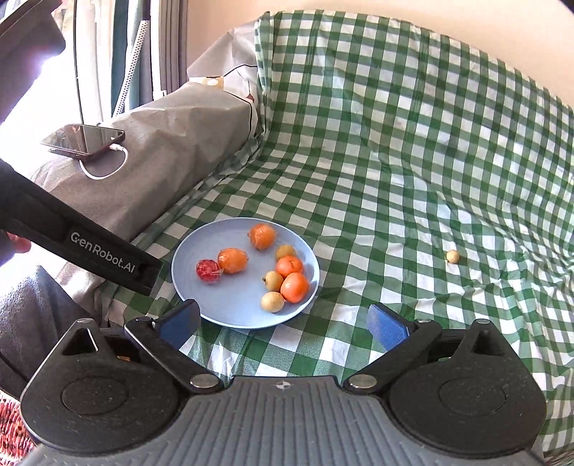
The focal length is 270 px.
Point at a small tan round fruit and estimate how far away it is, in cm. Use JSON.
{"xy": [272, 301], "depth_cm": 31.9}
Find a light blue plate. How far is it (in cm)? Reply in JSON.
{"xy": [230, 301], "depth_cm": 32.9}
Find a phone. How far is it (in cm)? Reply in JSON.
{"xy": [76, 141], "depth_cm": 28.2}
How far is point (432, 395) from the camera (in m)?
0.05
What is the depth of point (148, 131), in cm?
36.0
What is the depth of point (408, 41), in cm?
49.5
